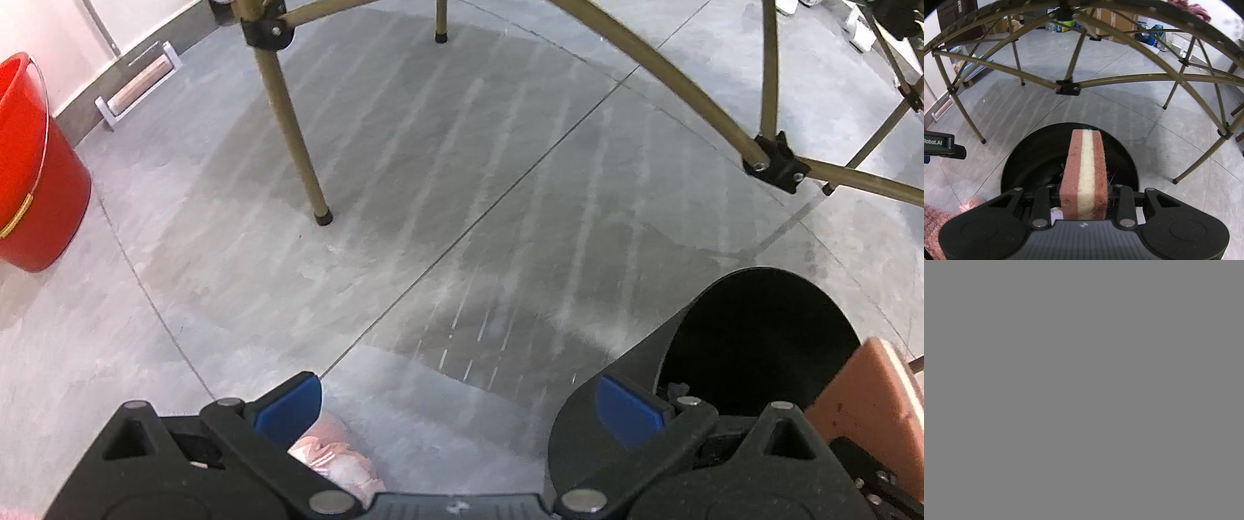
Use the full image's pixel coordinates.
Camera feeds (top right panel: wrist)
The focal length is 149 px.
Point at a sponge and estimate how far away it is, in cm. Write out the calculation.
Position in the image: (1085, 174)
Endpoints: (1063, 174), (1106, 174)
Span in the image = 1106 - 1063 = 43 px
Real span: about 2.8 cm
Distance = focal length * real span / span in the image = 149 * 2.8 / 43 = 9.7 cm
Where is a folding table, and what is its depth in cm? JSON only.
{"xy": [1067, 86], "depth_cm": 26.5}
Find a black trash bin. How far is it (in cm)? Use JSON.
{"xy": [1036, 158], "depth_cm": 29.0}
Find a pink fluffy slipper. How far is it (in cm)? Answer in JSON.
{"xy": [971, 201], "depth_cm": 35.0}
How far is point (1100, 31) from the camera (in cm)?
126.3
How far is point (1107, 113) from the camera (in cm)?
67.0
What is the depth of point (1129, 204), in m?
0.073
